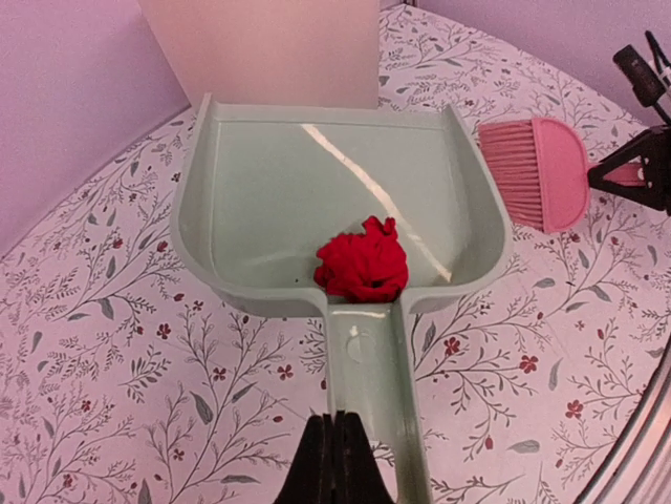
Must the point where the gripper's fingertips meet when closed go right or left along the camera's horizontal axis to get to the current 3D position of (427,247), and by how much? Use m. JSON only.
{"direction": "right", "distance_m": 0.043}

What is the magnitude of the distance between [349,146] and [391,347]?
4.21 inches

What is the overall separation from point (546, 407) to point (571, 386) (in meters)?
0.032

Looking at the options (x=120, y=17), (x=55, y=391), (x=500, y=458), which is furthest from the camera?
(x=120, y=17)

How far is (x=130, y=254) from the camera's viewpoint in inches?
15.14

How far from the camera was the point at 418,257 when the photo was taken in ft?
0.514

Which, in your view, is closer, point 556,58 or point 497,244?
point 497,244

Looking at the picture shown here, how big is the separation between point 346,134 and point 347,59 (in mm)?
163

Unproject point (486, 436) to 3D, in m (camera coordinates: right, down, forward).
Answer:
(0.126, 0.154, 0.246)

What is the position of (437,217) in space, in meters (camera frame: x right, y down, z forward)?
(0.050, -0.014, 0.165)

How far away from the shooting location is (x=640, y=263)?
11.71 inches

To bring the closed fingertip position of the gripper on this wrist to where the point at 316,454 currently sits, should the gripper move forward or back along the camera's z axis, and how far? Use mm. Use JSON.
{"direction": "back", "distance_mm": 22}

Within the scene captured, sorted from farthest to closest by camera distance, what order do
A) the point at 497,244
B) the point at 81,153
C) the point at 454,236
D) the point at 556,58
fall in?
the point at 556,58, the point at 81,153, the point at 454,236, the point at 497,244

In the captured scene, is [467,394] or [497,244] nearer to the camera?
[497,244]

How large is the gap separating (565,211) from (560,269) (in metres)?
0.058

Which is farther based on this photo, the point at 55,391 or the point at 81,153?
the point at 81,153

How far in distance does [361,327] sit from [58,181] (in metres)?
0.585

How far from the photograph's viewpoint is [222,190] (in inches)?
6.42

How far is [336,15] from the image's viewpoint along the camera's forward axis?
24.8cm

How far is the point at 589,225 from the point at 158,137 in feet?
1.977

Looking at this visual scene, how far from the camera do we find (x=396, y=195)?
0.553 ft

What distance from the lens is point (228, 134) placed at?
17.5 cm

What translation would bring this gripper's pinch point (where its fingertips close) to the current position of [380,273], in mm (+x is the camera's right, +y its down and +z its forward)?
(18, -42, 45)

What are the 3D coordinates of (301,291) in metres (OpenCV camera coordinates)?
(-0.010, 0.014, 0.110)

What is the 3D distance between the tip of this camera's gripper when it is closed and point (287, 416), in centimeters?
20.7

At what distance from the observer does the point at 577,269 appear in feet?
1.008

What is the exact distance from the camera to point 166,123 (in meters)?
0.513
